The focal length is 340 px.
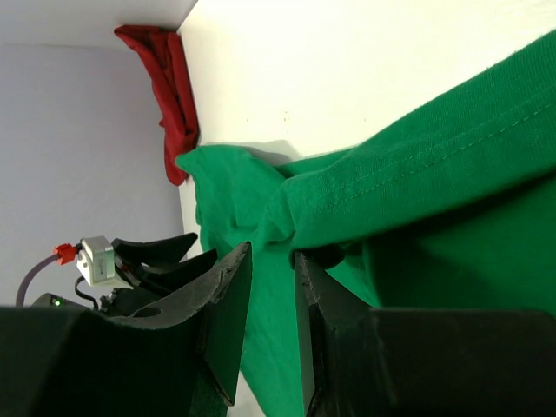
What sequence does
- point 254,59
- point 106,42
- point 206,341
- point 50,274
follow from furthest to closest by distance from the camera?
point 50,274
point 106,42
point 254,59
point 206,341

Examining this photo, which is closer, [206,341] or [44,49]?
[206,341]

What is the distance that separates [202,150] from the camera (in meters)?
0.46

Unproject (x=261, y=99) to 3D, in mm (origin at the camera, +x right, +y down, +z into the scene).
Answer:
(-19, -89, 284)

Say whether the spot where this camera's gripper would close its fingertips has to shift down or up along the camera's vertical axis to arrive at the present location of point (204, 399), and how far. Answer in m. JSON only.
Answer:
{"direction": "down", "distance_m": 0.023}

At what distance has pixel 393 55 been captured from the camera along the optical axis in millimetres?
147

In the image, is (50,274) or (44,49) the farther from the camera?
(50,274)

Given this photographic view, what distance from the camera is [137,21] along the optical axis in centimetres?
50.6

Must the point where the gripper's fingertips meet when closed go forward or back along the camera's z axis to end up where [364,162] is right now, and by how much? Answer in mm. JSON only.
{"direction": "back", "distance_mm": 19}

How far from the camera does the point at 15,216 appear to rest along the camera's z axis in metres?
0.70

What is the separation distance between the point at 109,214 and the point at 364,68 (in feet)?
2.49

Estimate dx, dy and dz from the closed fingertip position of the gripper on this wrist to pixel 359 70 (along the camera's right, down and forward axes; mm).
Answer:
(42, -85, 19)

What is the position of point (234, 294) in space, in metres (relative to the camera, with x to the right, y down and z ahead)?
(-0.016, 0.027, 0.104)

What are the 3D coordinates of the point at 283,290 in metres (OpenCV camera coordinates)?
(-0.001, 0.072, 0.294)

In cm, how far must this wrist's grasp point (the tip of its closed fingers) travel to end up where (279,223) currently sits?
5.5

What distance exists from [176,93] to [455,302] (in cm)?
50.4

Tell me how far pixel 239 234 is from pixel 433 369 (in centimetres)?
31.3

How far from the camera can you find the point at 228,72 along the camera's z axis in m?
0.35

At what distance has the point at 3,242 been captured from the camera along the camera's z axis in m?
0.70

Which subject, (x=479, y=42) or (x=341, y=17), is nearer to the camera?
(x=479, y=42)

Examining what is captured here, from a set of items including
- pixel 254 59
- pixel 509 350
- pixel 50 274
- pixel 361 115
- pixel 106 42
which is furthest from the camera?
pixel 50 274

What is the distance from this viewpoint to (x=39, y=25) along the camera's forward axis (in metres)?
0.52

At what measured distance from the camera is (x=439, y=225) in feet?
0.40

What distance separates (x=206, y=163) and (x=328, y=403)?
41.4cm

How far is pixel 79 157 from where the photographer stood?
2.391 feet

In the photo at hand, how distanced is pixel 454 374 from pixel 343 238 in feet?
0.34

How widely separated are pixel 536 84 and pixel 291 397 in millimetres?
315
